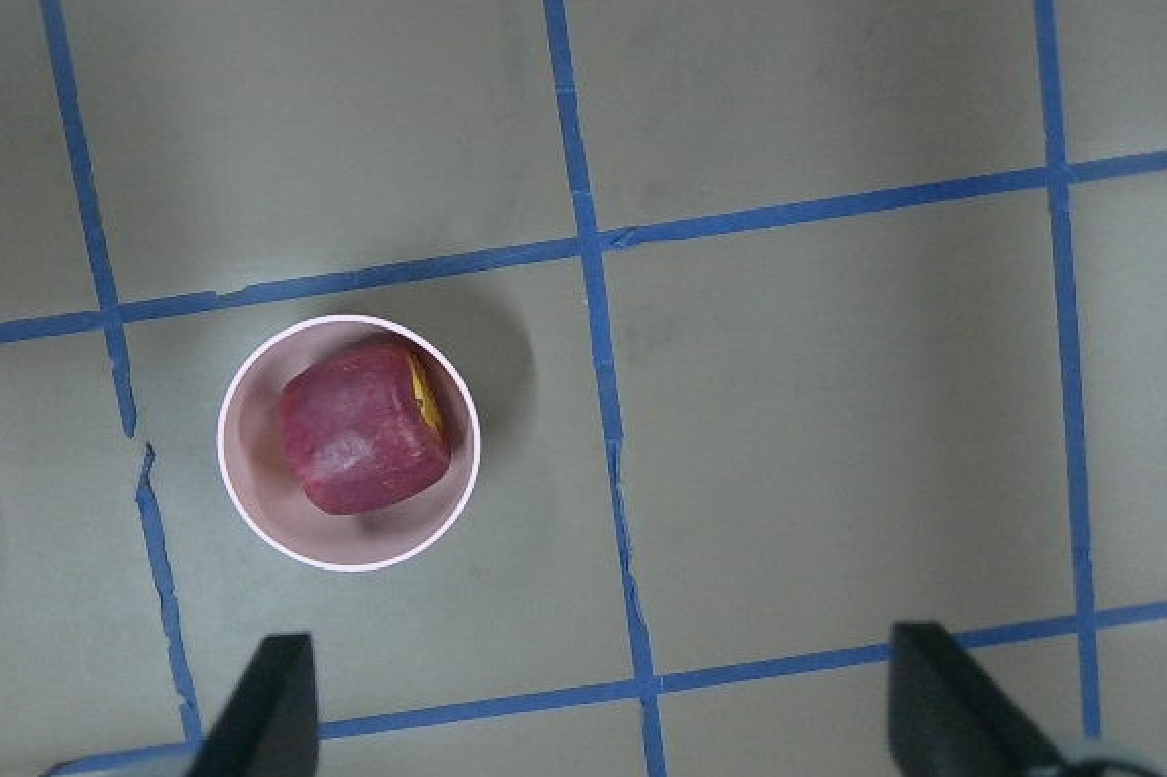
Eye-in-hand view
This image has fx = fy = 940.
If we moved the small deep pink bowl at (340, 542) instead of the camera, which way sideways would it need to go to be horizontally centred in the photo?
right
Given a 24cm finger opening, is the small deep pink bowl at (340, 542) too wide? (yes/no)
No.
